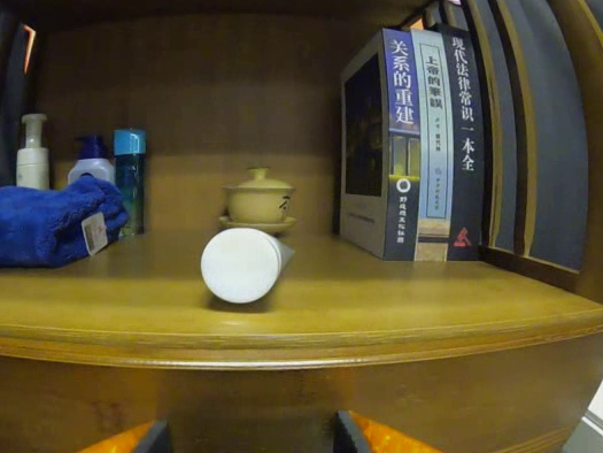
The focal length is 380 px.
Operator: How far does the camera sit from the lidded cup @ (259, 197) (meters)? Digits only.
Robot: 0.415
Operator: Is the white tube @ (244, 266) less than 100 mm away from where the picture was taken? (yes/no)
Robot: no
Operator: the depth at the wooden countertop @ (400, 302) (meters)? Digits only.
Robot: 0.200
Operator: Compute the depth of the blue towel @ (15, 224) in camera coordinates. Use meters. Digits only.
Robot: 0.221
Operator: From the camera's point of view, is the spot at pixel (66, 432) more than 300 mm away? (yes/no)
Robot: no
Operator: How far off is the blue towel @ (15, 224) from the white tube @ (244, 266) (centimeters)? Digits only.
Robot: 19.2
